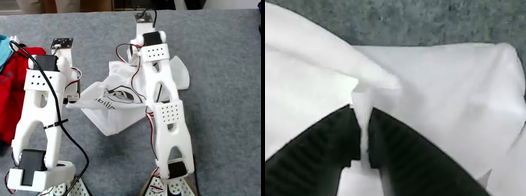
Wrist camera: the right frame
What's the camera depth reading for the white shirt located at (x=287, y=83)? A rough figure will do. Reply in plain English. Somewhere near 6 inches.
Camera-to-pixel (x=299, y=88) range? A rough figure will do. Reply in plain English. 6 inches from the camera.
I want to know how far the white shirt located at (x=287, y=83) is from pixel (x=438, y=153). A rough figure will do. Reply in plain English. The distance is about 3 inches.
Estimate depth: pixel (x=276, y=97). A rough figure will do. Reply in plain English. Depth: 6 inches.
how far apart pixel (x=308, y=61) and pixel (x=428, y=103)
A rough figure will do. Reply in plain English. 2 inches or so.
Estimate how far from the lens pixel (x=438, y=153) is. A rough figure will do. Reply in plain English. Pixel (x=438, y=153) sits about 4 inches away.
Estimate the camera's range to pixel (x=308, y=61). A rough figure will do. Reply in plain English. Estimated at 6 inches.
How far is pixel (x=428, y=103) from me, looking through this camera? A rough figure will do. Reply in plain English. That's 6 inches.
